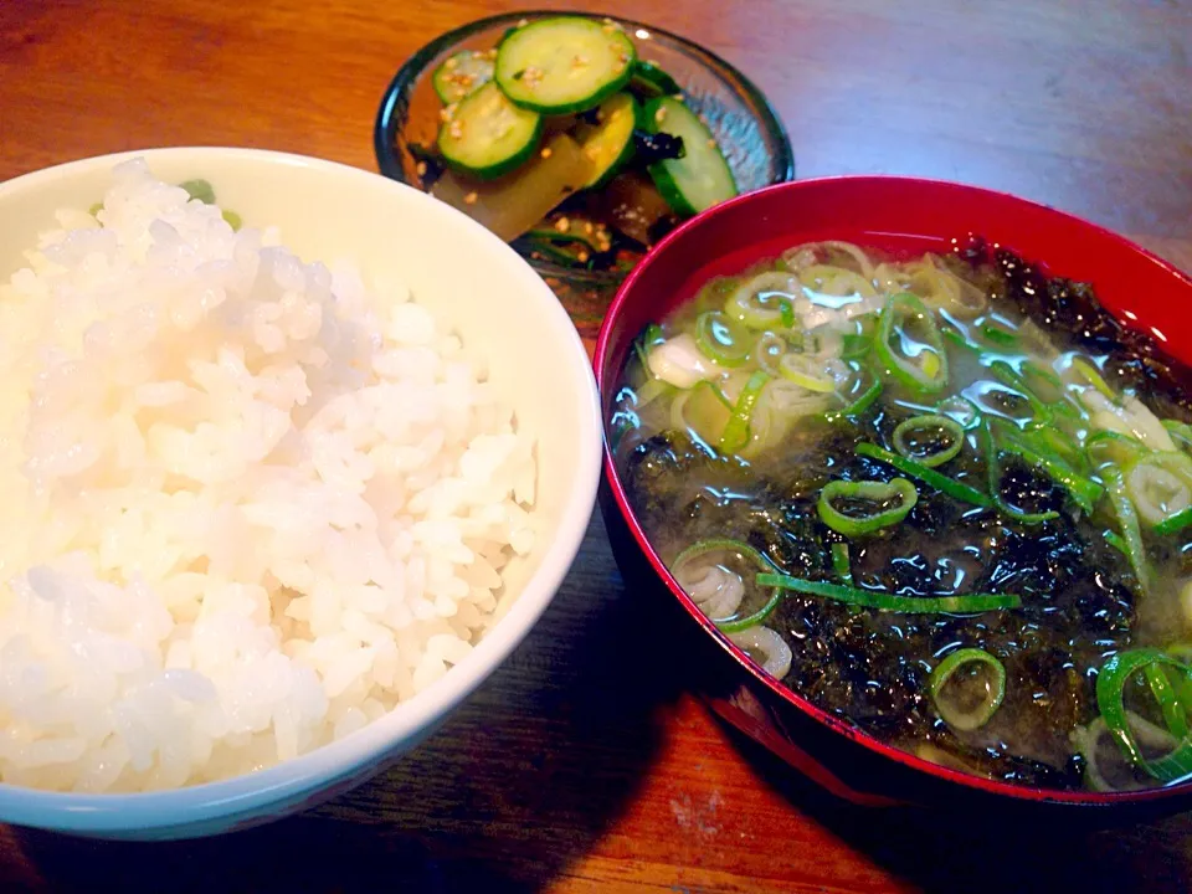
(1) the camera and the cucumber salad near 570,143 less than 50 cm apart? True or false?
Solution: true
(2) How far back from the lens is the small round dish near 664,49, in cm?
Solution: 31.3 cm
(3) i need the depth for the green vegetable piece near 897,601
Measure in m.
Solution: 0.214 m
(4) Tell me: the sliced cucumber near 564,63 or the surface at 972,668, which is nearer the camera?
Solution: the surface at 972,668
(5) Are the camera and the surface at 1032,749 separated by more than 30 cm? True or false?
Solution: false
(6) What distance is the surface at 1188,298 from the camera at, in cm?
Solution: 25.3 cm
